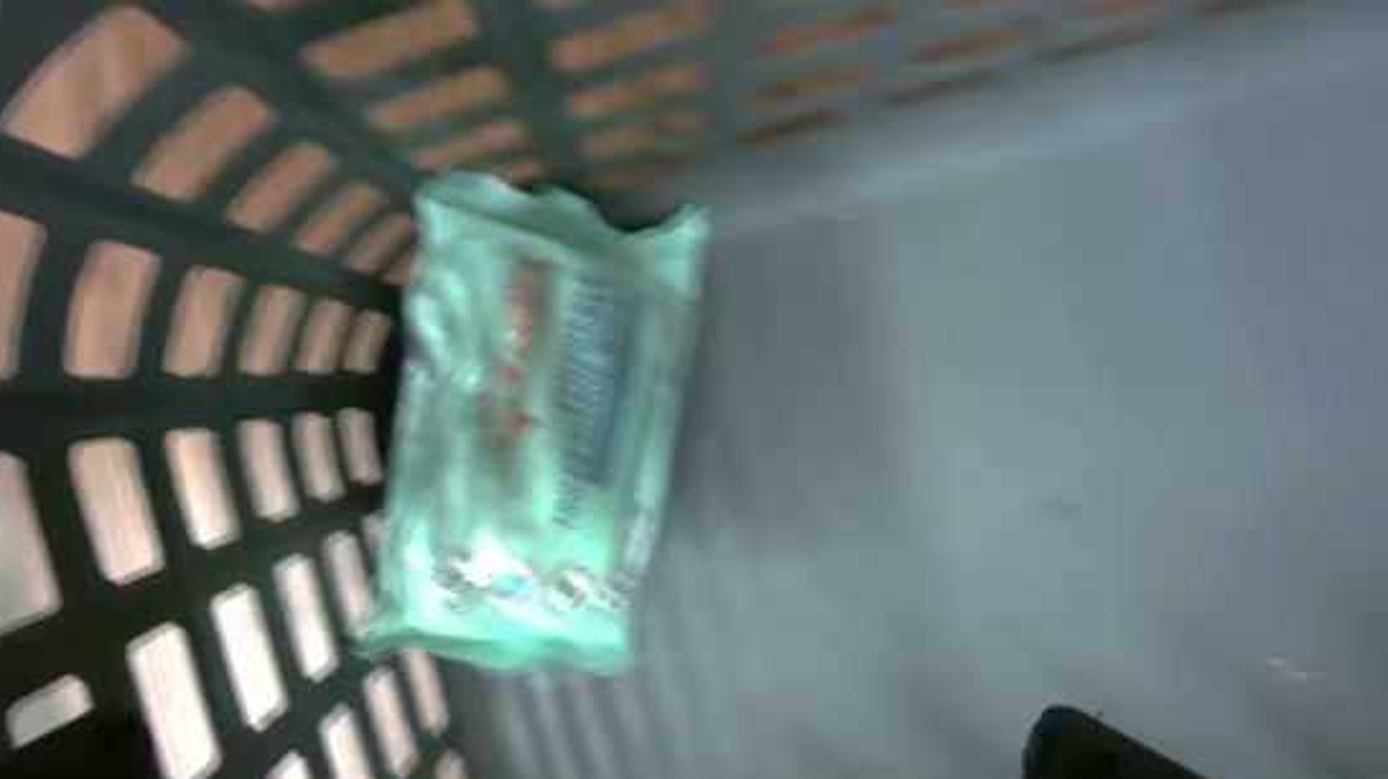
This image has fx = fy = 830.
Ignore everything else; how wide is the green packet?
Around 7.2 cm, I'd say.
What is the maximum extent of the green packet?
Roughly 12.0 cm at its longest.
